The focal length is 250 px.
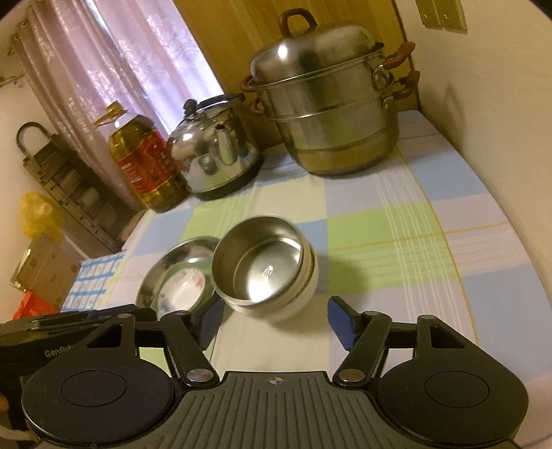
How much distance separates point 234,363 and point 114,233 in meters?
2.314

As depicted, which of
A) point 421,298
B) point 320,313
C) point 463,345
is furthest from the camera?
point 320,313

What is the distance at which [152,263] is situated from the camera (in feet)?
1.861

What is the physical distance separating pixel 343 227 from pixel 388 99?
0.813 feet

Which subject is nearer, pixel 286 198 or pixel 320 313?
pixel 320 313

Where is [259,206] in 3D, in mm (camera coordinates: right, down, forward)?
(-32, -69, 543)

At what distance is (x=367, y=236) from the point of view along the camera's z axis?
1.221ft

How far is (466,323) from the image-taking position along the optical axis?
0.223m

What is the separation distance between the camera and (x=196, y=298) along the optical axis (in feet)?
1.384

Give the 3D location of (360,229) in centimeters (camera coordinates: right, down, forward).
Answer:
(13.4, -1.5, 38.9)

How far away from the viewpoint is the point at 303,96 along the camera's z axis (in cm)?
38.9

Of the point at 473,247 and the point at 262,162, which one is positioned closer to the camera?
the point at 473,247

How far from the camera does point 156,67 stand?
1.263 m

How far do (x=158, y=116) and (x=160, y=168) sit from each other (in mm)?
1186

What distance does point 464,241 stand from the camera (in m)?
0.290

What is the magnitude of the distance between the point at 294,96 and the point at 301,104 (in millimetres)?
18

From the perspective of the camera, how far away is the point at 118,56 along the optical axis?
1148 millimetres

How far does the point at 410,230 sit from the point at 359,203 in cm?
11.0

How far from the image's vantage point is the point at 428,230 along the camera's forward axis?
332 millimetres

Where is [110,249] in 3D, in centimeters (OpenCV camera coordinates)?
(-147.1, 9.3, 197.9)

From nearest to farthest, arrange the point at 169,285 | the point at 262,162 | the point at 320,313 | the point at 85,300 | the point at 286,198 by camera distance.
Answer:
the point at 320,313 → the point at 169,285 → the point at 286,198 → the point at 262,162 → the point at 85,300

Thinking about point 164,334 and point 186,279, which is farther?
point 186,279

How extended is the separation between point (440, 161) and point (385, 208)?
0.173 metres
